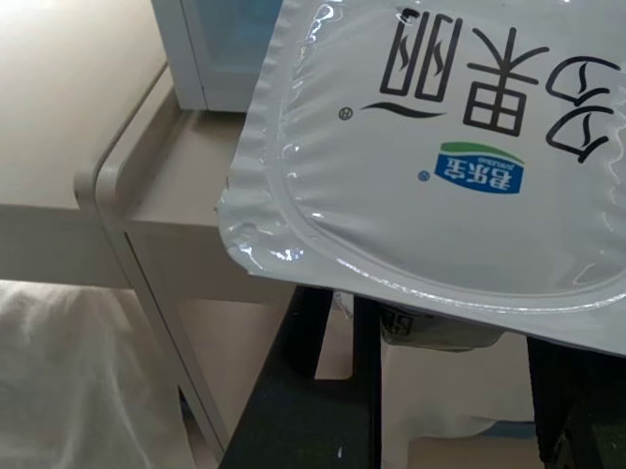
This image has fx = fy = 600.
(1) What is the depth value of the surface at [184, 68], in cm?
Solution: 46.9
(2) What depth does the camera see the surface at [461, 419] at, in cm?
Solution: 75.8
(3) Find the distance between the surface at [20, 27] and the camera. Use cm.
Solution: 64.1
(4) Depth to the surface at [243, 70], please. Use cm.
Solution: 46.7
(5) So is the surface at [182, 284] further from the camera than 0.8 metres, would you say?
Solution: no
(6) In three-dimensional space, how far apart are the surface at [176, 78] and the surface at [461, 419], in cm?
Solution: 53.7
